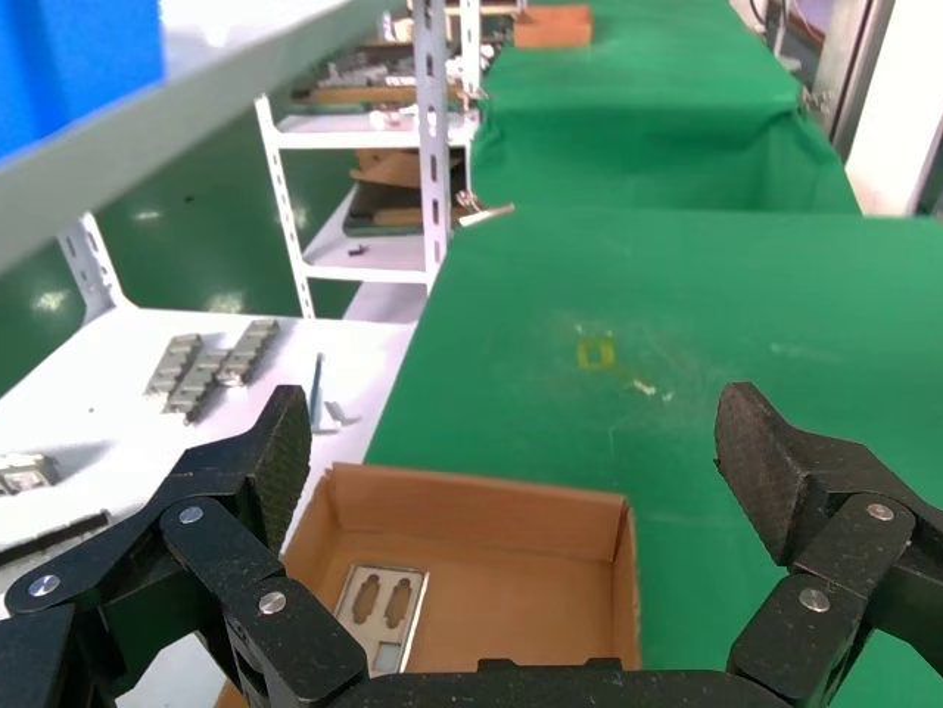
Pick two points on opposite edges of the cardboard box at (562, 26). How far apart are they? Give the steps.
Actual size ≈ 17.8 cm
Opposite edges: (514, 26), (591, 26)
Size in the image = 591 − 514 = 77 px
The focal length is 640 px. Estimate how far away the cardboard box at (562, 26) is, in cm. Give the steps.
Distance from the camera = focal length × actual size / size in the image = 640 × 17.8 / 77 = 147.9 cm
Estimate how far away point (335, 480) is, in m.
0.381
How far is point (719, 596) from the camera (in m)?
0.369
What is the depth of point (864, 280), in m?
0.623
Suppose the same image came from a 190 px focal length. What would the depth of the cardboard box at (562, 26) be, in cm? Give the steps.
Distance from the camera = focal length × actual size / size in the image = 190 × 17.8 / 77 = 43.9 cm
